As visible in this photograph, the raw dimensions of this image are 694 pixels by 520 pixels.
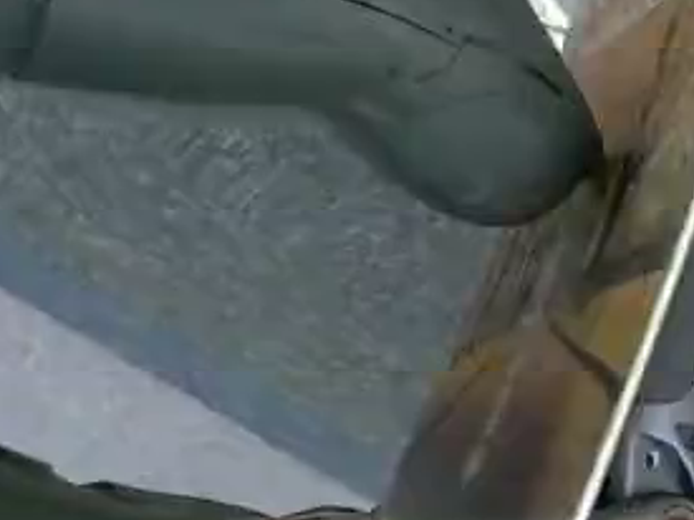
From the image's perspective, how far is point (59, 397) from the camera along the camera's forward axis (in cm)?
166.4

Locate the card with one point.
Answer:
(617, 167)

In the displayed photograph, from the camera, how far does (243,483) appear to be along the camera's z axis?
176.0cm

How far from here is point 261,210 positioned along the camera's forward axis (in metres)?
1.314

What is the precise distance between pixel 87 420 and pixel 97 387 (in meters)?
0.086

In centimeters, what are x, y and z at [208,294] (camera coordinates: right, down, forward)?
(-16.7, 4.4, 144.2)

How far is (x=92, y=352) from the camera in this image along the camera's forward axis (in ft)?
5.151

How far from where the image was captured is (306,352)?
1.495m

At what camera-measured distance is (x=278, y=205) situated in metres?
1.305

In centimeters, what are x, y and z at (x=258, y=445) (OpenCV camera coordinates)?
(-12.4, 27.7, 167.5)

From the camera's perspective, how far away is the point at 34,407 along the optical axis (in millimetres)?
1688

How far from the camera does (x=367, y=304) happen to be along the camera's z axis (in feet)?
4.598
